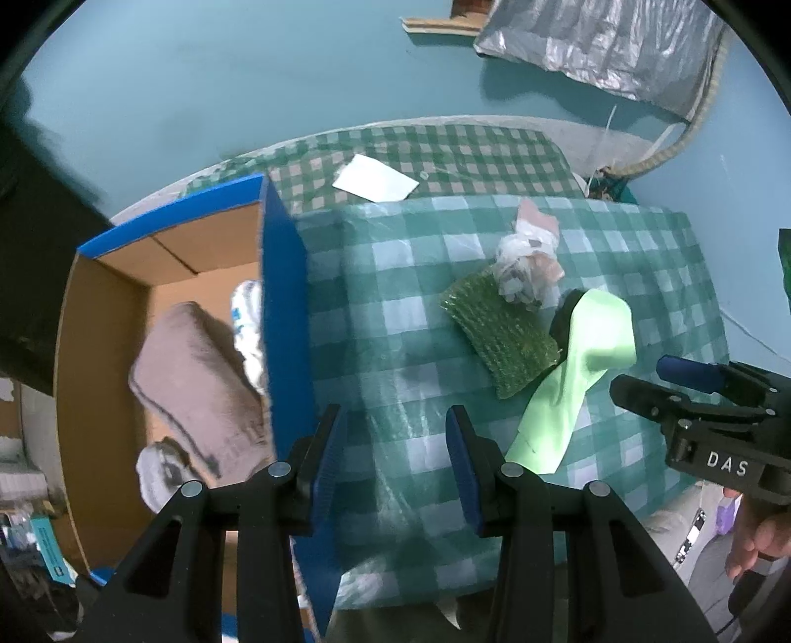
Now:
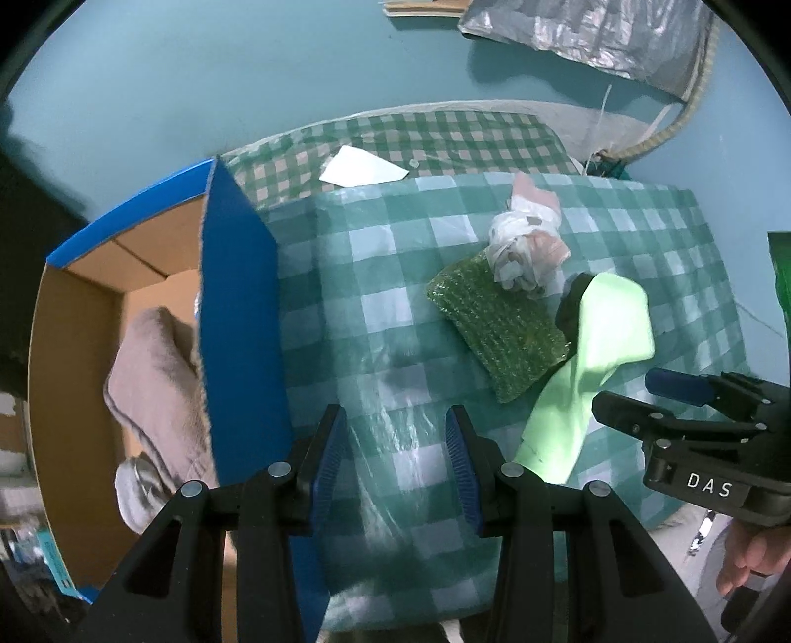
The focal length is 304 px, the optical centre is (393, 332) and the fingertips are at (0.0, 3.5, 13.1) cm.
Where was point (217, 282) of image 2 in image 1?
[272, 285]
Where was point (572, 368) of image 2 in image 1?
[562, 371]
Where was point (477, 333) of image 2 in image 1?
[483, 338]
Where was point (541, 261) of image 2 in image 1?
[539, 278]
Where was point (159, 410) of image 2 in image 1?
[194, 397]
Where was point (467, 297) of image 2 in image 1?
[475, 307]
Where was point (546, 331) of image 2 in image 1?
[541, 339]
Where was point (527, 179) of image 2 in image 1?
[531, 204]
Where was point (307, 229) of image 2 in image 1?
[334, 239]
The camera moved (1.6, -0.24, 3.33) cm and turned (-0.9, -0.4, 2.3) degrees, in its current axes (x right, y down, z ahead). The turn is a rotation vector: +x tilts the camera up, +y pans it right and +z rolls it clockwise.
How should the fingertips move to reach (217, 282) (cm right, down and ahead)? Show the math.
Match in image 1: (272, 285)
Lens distortion: too large to triangulate
Depth by eye ≈ 12.8 cm
Right of the camera ≈ -8.6 cm
Down from the camera ≈ -2.5 cm
From the fingertips = (right, down, depth) - fingertips = (-8.6, -2.5, 12.8) - (0.0, 3.5, 13.1) = (-8.6, -6.0, -0.3) cm
Would closing now pinch that exact spot? no
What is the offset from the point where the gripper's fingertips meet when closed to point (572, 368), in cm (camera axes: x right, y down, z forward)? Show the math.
Match in image 1: (562, 371)
Lens distortion: too large to triangulate
Depth by eye ≈ 18.7 cm
Right of the camera ≈ 12.7 cm
Down from the camera ≈ 2.5 cm
From the fingertips = (right, down, depth) - fingertips = (12.7, 2.5, 18.7) - (0.0, 3.5, 13.1) = (12.7, -1.0, 5.6) cm
Would closing now pinch that exact spot? no
